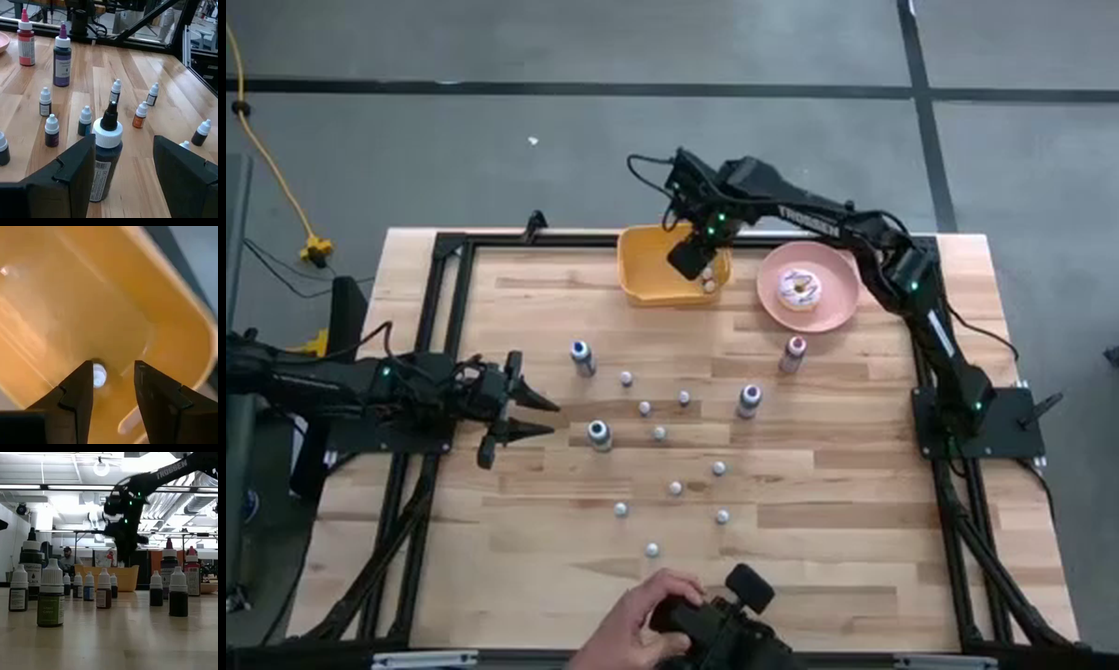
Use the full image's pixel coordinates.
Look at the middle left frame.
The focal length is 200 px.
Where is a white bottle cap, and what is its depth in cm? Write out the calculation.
Location: (98, 375)
Edges: (99, 363), (100, 386)
Span in pixels = sqrt((100 - 99)**2 + (386 - 363)**2) = 23 px
Physical span ~ 2.3 cm
Distance = focal length * physical span / span in pixels = 200 * 2.3 / 23 = 20.0 cm
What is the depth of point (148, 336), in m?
0.201
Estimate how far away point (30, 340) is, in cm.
20.0
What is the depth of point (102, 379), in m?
0.194
